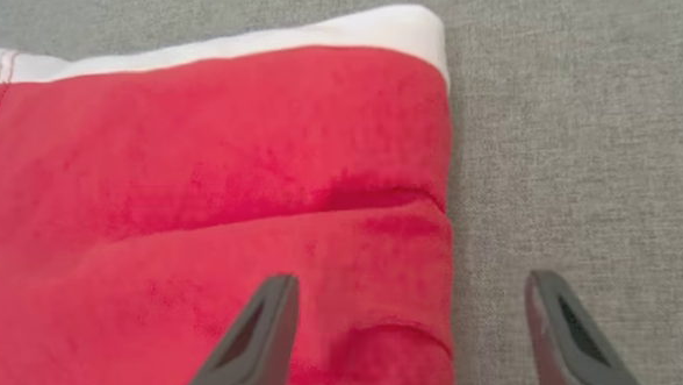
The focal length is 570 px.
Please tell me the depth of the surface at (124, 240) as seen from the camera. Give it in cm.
18 cm
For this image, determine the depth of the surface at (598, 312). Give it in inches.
5 in
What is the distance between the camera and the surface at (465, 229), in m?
0.16 m
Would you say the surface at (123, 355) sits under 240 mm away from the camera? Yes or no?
yes
